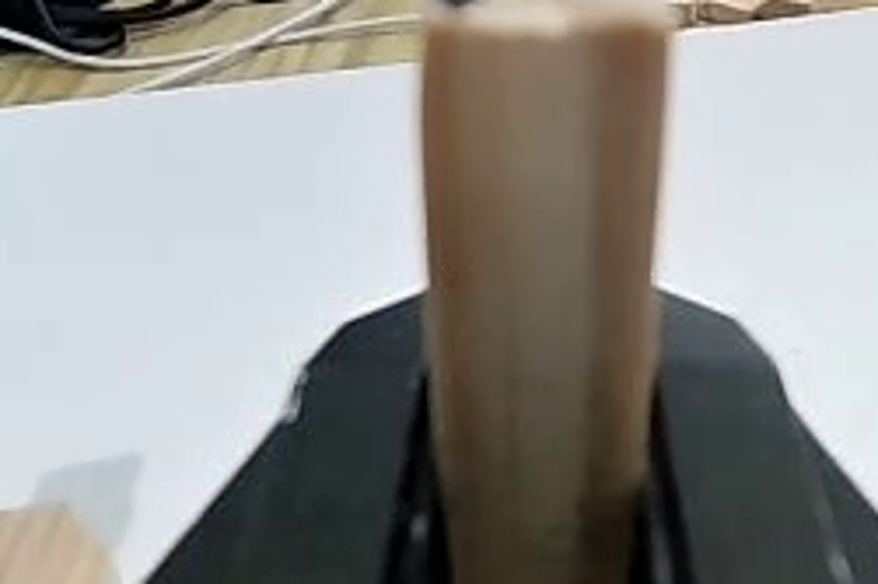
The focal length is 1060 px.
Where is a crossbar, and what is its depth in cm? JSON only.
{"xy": [540, 75], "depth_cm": 5.5}
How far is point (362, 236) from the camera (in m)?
0.297
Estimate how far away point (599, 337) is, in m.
0.063
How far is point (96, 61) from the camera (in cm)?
44.2
